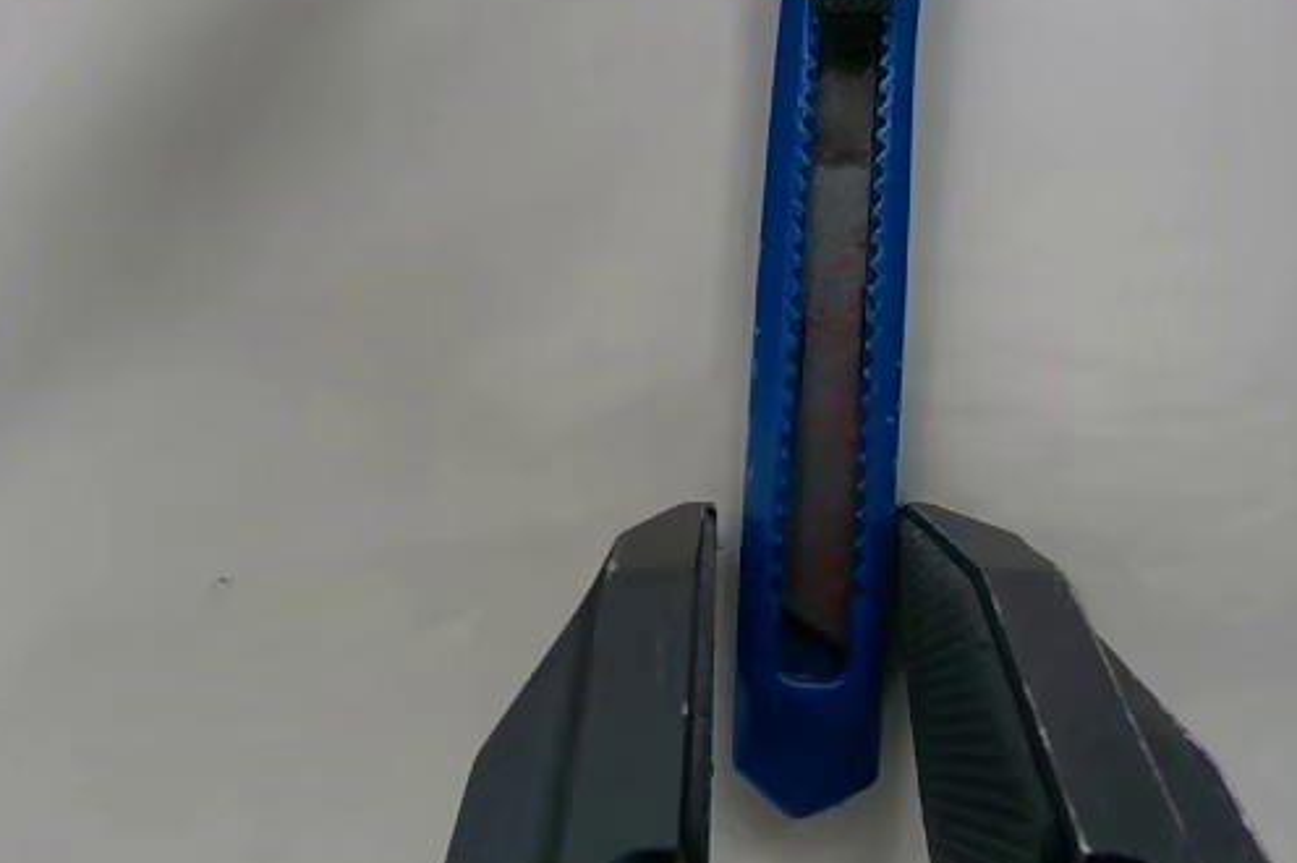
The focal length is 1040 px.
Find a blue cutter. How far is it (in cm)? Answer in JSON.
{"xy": [830, 309], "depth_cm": 9.9}
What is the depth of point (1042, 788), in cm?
6.2
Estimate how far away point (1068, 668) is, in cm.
6.9
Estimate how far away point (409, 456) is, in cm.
10.4
